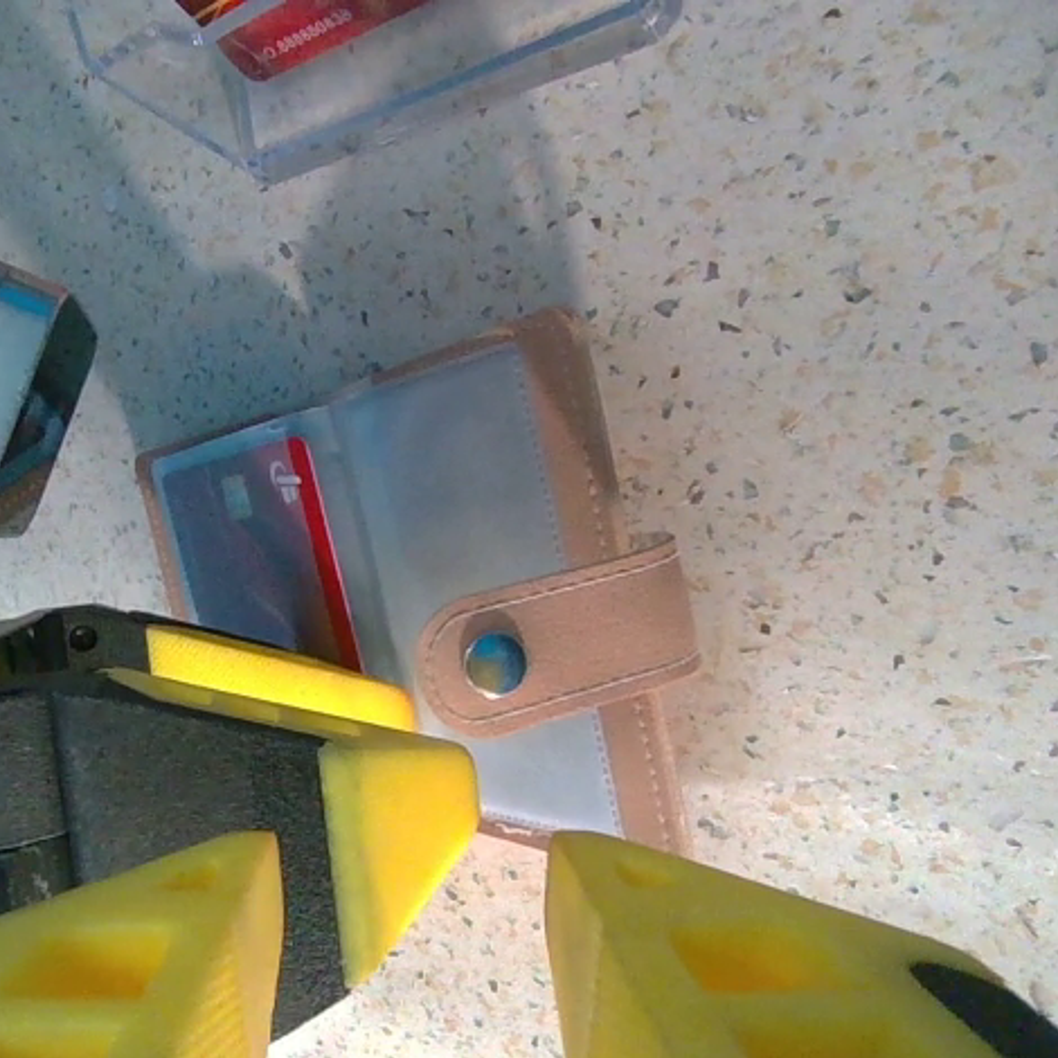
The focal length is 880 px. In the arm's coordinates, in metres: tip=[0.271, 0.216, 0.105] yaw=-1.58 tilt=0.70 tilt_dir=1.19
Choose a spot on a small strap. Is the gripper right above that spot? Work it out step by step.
Small strap: pixel (566, 653)
Spot straight below the gripper: (687, 672)
Error right in the image: about -0.017 m
Error up in the image: about 0.003 m
Image right, in the arm's axes = (cos(yaw), sin(yaw)) = (cos(-1.58), sin(-1.58)) = (-0.009, -1.000)
Image up, in the arm's axes = (-sin(yaw), cos(yaw)) = (1.000, -0.009)
Move = error right * image right + error up * image up = -0.017 * (-0.009, -1.000) + 0.003 * (1.000, -0.009) = (0.003, 0.017) m
Goal = tip + move = (0.271, 0.216) + (0.003, 0.017) = (0.274, 0.233) m
Length of the move = sqrt(0.003^2 + 0.017^2) = 0.017 m
Lined up (within 0.02 m)? 0.017 < 0.02, so yes
